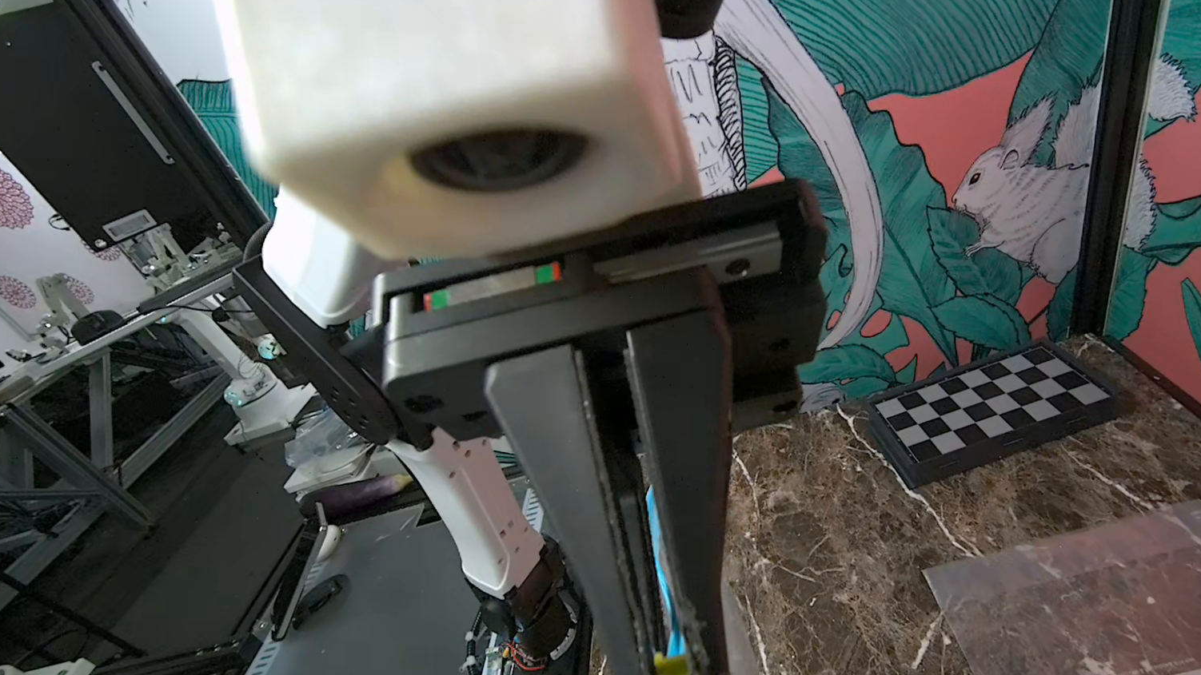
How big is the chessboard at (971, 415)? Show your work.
Physical span ≈ 25.0 cm
Edges: (880, 447), (1088, 374)
Apparent span = √((1088 − 880)² + (447 − 374)²) = 220 px
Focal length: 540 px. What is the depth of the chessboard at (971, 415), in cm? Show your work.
Distance = focal length × physical span / apparent span = 540 × 25.0 / 220 = 61.4 cm
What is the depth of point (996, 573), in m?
0.528
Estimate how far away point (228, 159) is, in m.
0.638
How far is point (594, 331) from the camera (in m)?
0.114
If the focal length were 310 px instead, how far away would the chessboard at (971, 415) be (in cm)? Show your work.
Distance = focal length × physical span / apparent span = 310 × 25.0 / 220 = 35.2 cm
